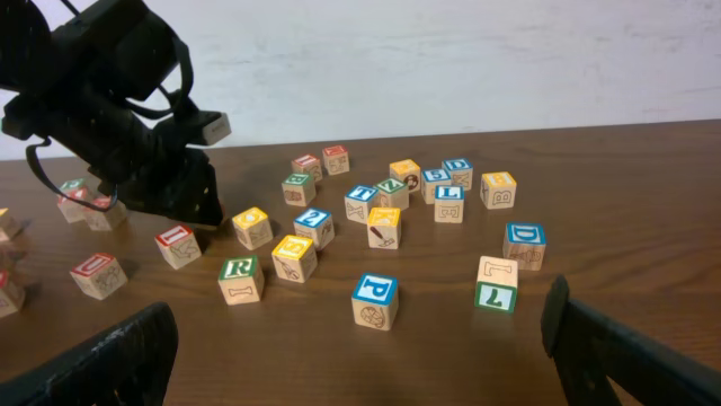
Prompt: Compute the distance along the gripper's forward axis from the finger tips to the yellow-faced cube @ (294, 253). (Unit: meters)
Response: Approximately 0.210 meters.

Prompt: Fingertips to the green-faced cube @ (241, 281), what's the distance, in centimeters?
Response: Approximately 24.4 centimeters.

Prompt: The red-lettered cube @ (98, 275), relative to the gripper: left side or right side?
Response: Left.

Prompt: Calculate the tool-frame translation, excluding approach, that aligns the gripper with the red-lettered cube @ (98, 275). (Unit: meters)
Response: 0.243 meters left; 0.133 meters down.

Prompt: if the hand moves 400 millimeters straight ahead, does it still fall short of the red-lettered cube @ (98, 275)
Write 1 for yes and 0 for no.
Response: 0

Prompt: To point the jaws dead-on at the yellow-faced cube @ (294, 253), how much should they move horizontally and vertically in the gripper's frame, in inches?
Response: 2.3 inches left; 4.3 inches down.

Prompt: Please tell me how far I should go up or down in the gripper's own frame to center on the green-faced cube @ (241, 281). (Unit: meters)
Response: 0.122 meters down.

